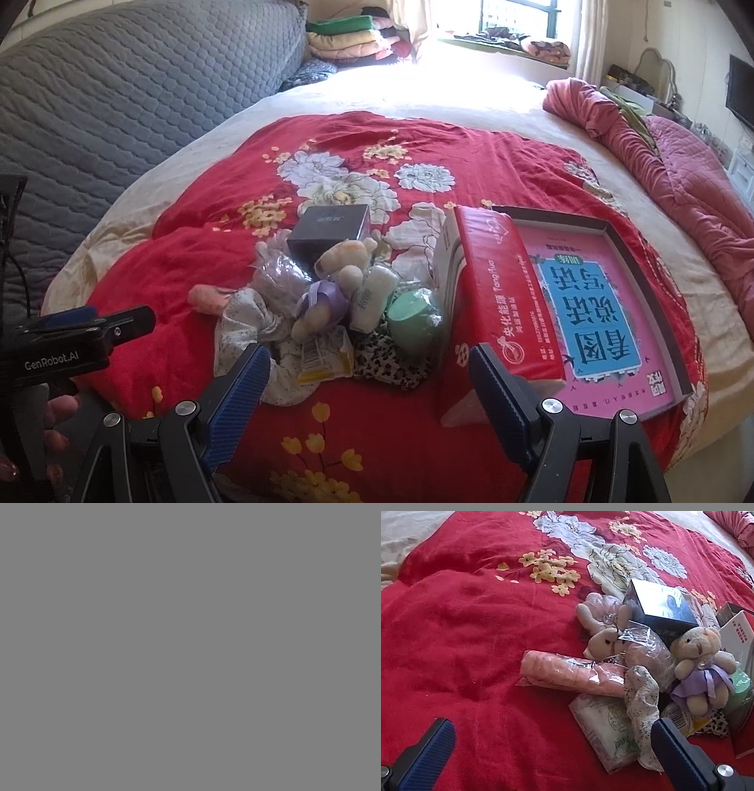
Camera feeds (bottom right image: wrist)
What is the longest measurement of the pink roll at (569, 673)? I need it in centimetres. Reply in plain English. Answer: Based on the photo, the length of the pink roll at (569, 673) is estimated at 9.3 centimetres.
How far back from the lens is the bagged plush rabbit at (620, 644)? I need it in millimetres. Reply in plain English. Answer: The bagged plush rabbit at (620, 644) appears at a camera distance of 231 millimetres.
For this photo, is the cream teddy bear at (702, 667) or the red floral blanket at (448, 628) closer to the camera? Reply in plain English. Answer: Comparing how far the cream teddy bear at (702, 667) and the red floral blanket at (448, 628) are from the camera, the nearer is the cream teddy bear.
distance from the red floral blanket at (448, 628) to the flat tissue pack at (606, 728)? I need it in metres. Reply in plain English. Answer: Going straight from the red floral blanket at (448, 628) to the flat tissue pack at (606, 728) covers 0.185 metres.
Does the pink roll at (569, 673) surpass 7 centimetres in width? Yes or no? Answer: no
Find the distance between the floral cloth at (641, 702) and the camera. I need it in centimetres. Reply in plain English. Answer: The z-distance from the camera to the floral cloth at (641, 702) is 17.2 centimetres.
